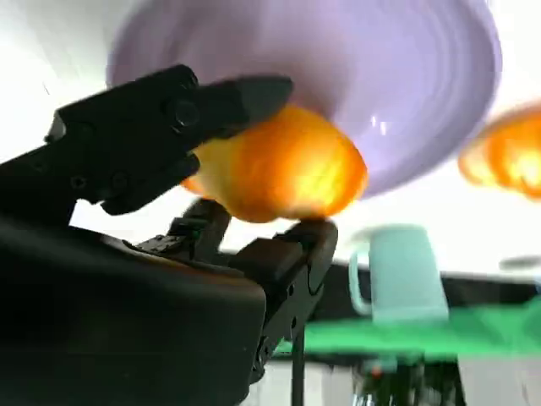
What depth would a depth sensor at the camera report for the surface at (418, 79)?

17.6 cm.

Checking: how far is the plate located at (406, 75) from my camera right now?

17.6 cm.

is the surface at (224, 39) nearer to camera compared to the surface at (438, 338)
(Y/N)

Y.

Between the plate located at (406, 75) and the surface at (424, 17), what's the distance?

3.5 cm.

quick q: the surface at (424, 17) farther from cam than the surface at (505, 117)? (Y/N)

N.

